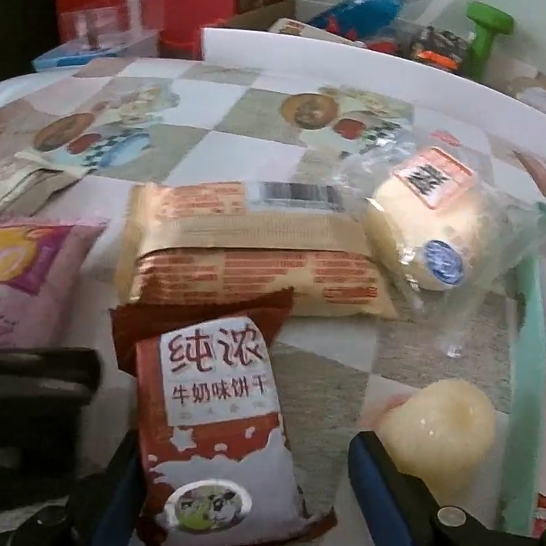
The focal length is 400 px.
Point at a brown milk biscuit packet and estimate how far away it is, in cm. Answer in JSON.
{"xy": [209, 243], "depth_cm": 13.0}
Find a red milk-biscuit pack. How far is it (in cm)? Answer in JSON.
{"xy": [224, 492], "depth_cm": 9.5}
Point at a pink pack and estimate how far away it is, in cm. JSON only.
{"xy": [14, 281], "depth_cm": 11.9}
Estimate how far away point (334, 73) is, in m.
0.295
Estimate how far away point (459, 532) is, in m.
0.066
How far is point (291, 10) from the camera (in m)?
0.474
